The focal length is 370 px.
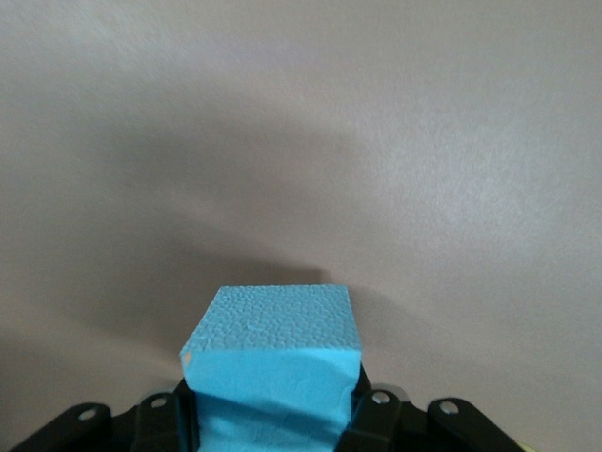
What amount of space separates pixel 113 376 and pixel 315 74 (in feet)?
0.648

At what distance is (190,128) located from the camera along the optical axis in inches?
7.13

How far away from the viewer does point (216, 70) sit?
0.175 meters

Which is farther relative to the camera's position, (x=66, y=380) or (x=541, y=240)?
(x=66, y=380)

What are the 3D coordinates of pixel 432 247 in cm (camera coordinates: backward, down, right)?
(-18.6, 1.1, 6.7)

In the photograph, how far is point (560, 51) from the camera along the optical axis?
166 mm

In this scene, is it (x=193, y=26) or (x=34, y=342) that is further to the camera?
(x=34, y=342)

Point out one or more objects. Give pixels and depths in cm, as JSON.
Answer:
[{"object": "blue block", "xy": [273, 363], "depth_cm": 11.9}]

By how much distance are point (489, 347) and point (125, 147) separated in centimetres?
21.6

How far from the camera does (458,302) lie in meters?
0.191

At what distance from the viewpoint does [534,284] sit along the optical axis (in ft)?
0.615

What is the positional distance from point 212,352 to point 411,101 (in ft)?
0.457

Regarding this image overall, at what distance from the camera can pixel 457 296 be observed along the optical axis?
19.0 centimetres

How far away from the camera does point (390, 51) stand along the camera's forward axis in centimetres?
17.0

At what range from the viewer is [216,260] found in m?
0.193

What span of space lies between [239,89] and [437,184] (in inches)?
4.20

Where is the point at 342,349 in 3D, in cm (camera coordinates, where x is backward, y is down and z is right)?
(-11.8, 4.0, 1.3)
